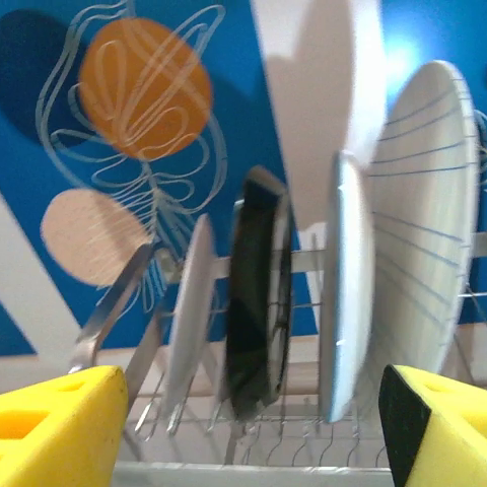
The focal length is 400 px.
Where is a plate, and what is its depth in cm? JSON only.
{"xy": [348, 276], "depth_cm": 21.4}
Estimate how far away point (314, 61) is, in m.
0.429
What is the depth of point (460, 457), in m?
0.061
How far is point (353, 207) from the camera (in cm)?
22.6
